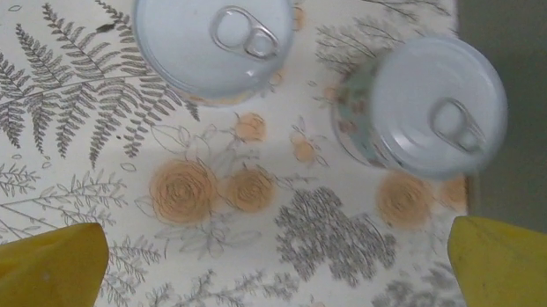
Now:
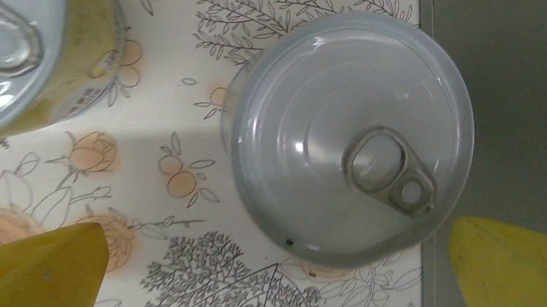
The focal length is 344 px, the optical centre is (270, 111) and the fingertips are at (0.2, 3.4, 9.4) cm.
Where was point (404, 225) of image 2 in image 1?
[464, 158]
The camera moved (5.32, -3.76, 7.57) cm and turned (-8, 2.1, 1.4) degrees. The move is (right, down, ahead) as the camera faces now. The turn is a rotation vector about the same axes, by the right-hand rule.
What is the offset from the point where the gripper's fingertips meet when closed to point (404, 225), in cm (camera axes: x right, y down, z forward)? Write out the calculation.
In image 1: (464, 158)
Lens distortion: small
Without the rotation = (464, 158) rotated by (8, -2.1, -1.4) degrees = (447, 105)
Shift in y = 105 - 225 = -120 px
Pixels from centre = 105 - 111 = -6 px
Depth = (focal length * move down - pixels from centre * move ahead) / shift = (344 * (-3.76) - (-6) * 7.57) / (-120) = (-1293.44 - (-45.42)) / (-120) = -1248.02 / (-120) = 10.4 cm
Right of the camera = (x - centre x) * depth / focal length = (404 - 270) * 10.4 / 344 = 4.1 cm
Down from the camera = (y - centre y) * depth / focal length = (225 - 111) * 10.4 / 344 = 3.4 cm
Offset = (right, down, depth) - fingertips = (4.1, 3.4, 10.4) - (0.2, 3.4, 9.4) = (3.9, 0.0, 1.0) cm
Between the fingers? maybe
